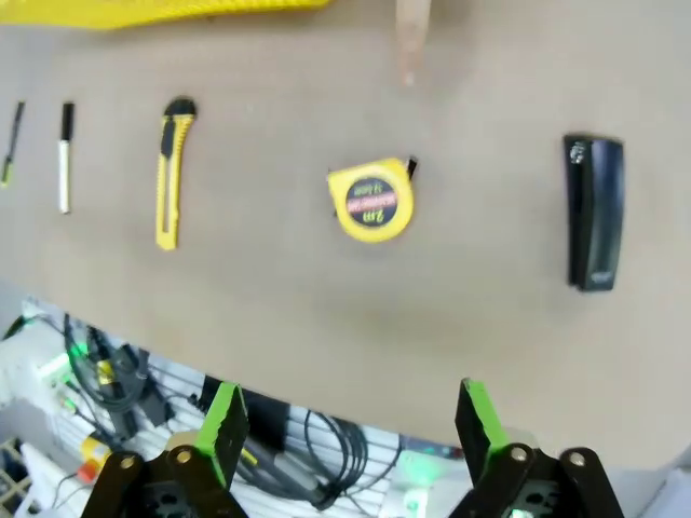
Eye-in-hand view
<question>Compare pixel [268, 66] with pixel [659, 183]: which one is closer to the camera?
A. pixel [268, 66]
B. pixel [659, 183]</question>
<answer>B</answer>
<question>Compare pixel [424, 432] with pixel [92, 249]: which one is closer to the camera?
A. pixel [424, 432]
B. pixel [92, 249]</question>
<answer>A</answer>
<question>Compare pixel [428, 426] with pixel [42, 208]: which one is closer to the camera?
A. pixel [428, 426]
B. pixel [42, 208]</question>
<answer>A</answer>
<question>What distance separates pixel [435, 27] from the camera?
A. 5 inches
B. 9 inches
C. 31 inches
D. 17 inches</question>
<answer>B</answer>
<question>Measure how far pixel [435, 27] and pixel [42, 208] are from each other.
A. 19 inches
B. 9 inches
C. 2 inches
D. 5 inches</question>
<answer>A</answer>
